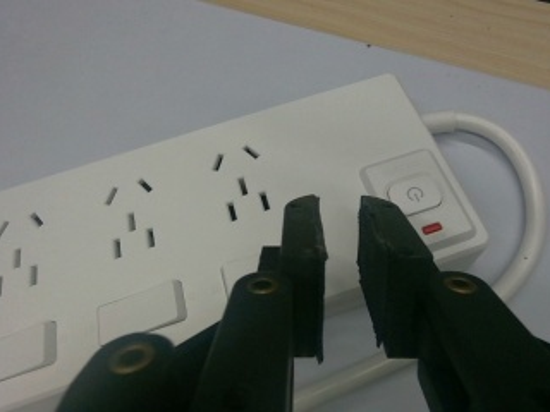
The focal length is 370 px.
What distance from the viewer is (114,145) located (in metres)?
0.198

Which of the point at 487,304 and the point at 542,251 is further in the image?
the point at 542,251

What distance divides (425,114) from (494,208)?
51 mm

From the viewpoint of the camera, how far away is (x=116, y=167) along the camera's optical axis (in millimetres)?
160

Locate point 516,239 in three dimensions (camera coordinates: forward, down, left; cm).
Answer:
(14.2, 1.3, -9.7)

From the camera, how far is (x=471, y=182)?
0.157 meters

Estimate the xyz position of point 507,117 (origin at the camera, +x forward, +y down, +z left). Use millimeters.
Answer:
(168, -42, -110)

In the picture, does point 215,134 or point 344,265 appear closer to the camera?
point 344,265

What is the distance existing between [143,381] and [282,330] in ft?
0.071

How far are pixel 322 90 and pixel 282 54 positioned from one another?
36 mm

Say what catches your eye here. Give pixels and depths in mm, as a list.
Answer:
- white power strip (200,224): 141 mm
- power button (413,194): 130 mm

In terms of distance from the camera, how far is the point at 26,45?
247mm

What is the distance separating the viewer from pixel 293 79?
200mm

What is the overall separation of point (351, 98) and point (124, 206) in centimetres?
10.2

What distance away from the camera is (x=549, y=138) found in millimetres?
159

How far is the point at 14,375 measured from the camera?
12.7 cm

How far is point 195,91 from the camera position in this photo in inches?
8.15

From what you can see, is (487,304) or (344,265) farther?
(344,265)
